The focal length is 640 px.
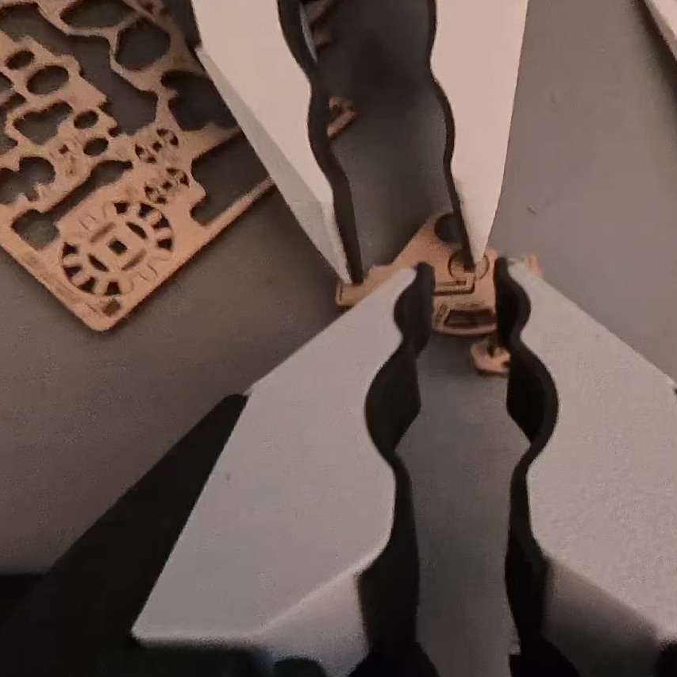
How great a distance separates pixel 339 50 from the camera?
21.6 cm

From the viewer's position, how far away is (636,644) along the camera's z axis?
0.196 feet

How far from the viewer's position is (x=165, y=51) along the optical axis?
8.87 inches

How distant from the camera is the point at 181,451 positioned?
92mm

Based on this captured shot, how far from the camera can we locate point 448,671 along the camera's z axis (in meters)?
0.148

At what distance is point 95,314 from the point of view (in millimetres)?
193

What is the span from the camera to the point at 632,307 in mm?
166

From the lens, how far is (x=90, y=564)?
3.09 inches

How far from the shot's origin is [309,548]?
0.075m
